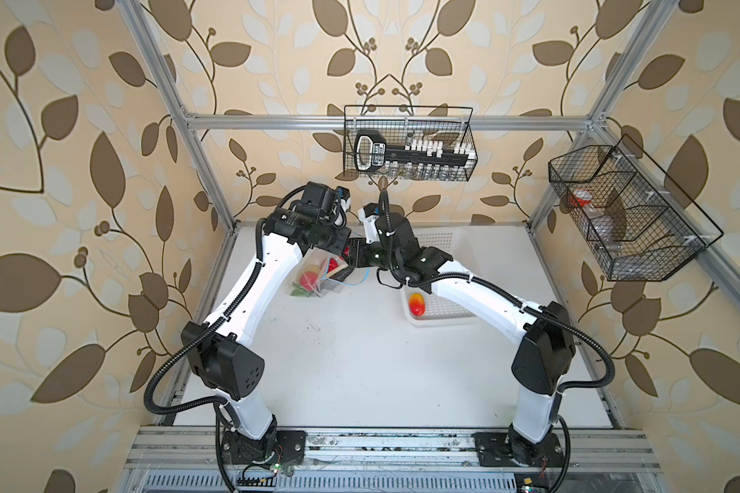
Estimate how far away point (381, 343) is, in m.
0.928
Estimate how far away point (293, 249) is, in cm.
52.1
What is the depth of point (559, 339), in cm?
49.4
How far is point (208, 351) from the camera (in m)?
0.499
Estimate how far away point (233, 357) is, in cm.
42.7
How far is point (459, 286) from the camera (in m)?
0.556
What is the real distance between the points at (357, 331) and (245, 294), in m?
0.533
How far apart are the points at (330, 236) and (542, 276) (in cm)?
80.5
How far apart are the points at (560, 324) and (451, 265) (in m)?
0.198
